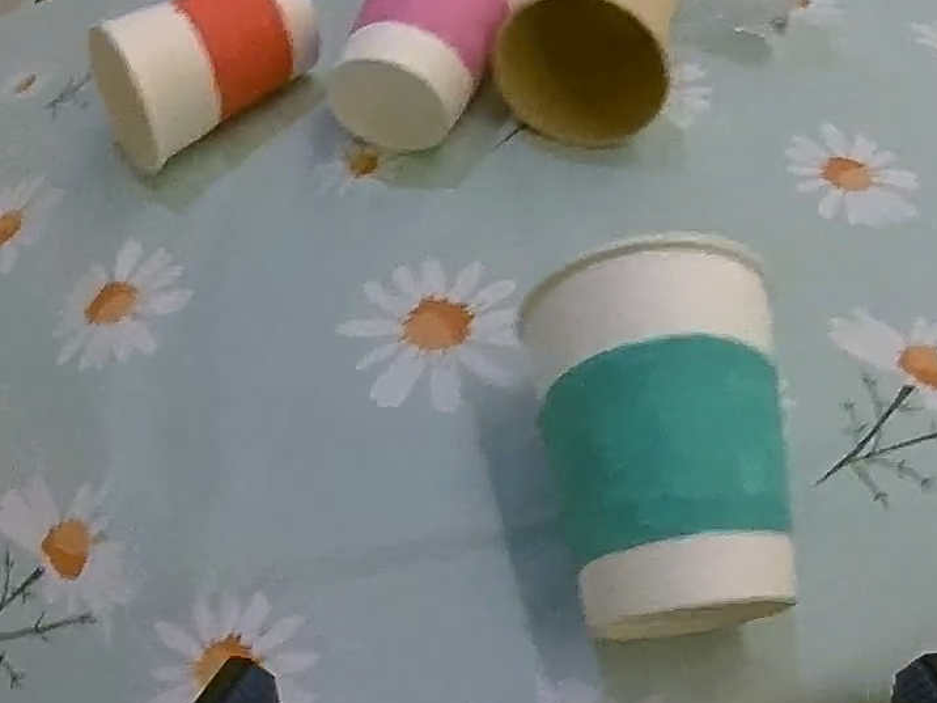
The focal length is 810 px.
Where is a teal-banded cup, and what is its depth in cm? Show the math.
Location: (648, 341)
Edge pixels: (549, 458), (780, 412)
Apparent size = √((780 - 549)² + (458 - 412)²) = 236 px
True size ≈ 5.9 cm
Depth = focal length × true size / apparent size = 810 × 5.9 / 236 = 20.2 cm
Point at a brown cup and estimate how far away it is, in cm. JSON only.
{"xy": [583, 68], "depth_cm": 31.2}
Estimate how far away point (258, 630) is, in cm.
21.9
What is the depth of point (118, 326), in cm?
26.7
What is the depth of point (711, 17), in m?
0.352
